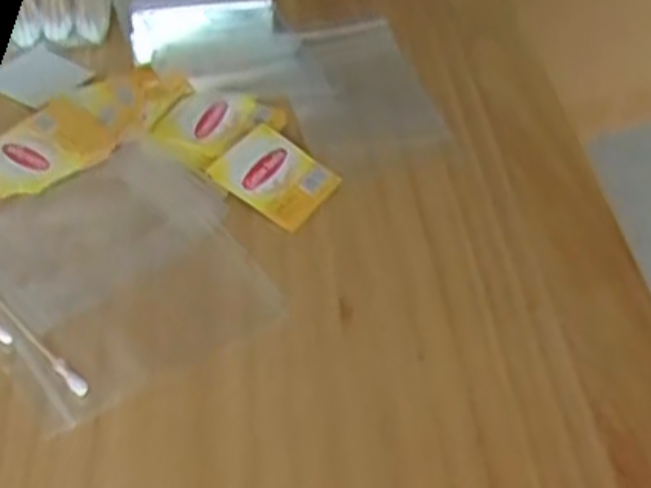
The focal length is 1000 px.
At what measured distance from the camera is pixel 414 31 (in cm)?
56.0

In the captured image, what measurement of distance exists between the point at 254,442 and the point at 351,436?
0.111 ft

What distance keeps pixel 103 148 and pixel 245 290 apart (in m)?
0.113

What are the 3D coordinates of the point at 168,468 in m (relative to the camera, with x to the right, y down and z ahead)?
(-0.053, 0.076, 0.338)

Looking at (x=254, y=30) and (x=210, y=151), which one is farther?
(x=254, y=30)

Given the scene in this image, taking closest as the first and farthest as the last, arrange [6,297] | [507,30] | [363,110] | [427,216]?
[6,297]
[427,216]
[363,110]
[507,30]

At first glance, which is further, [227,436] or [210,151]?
[210,151]

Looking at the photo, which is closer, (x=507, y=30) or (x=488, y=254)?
(x=488, y=254)

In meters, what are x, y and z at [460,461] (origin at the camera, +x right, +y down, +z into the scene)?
(0.047, 0.075, 0.341)

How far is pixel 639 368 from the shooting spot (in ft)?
1.230

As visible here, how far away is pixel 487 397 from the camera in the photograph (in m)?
0.360

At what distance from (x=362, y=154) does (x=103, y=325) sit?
148mm

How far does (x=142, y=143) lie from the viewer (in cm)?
45.7

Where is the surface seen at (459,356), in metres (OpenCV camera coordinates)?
(0.051, 0.043, 0.376)

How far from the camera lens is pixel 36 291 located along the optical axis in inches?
15.55

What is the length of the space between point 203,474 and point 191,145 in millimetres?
168

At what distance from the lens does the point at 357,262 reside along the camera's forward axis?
0.413 metres

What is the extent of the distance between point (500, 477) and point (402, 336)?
0.070m

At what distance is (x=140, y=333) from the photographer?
0.379 m

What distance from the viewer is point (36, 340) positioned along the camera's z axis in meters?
0.374

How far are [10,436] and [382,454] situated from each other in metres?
0.127

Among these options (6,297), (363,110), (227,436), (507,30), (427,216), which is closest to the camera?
(227,436)

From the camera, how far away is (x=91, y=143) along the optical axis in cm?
45.7
